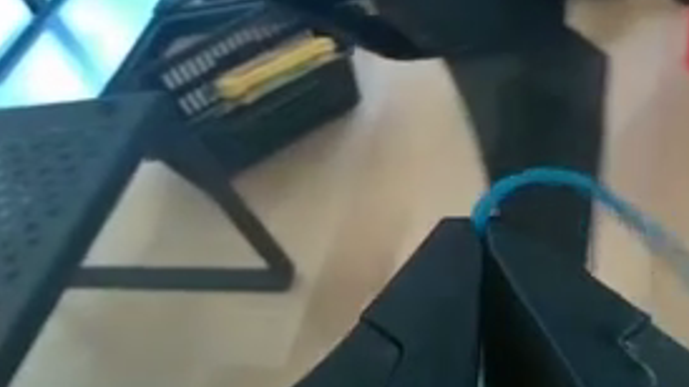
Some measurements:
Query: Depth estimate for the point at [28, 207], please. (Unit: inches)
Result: 14.3
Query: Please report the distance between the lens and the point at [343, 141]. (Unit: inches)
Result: 21.8
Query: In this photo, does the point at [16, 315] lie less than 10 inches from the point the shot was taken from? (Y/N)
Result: N
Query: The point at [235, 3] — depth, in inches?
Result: 28.1
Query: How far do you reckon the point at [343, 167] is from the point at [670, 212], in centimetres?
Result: 21.1
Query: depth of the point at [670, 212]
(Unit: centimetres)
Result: 41.2
